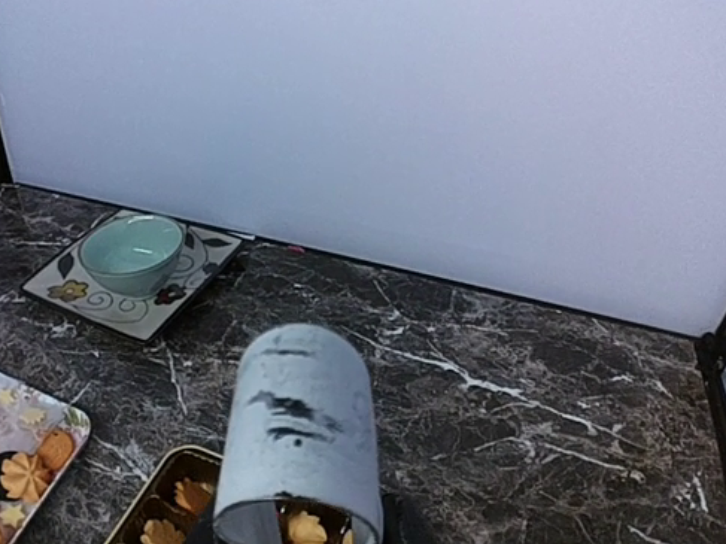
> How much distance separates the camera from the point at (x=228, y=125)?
It's roughly 61 cm from the lens.
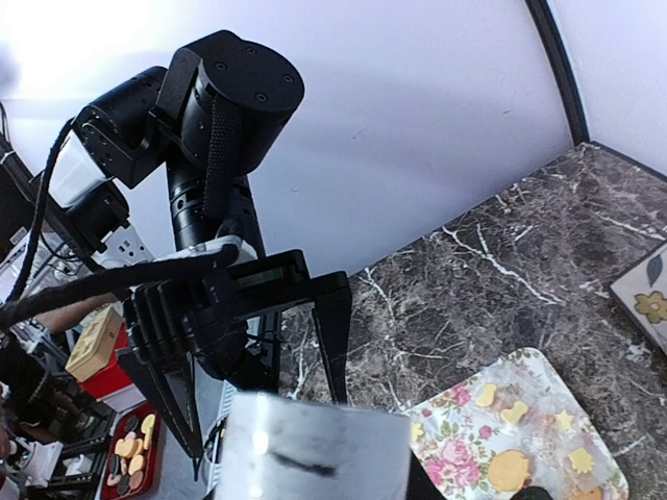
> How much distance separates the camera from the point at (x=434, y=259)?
It's roughly 58 cm from the lens.
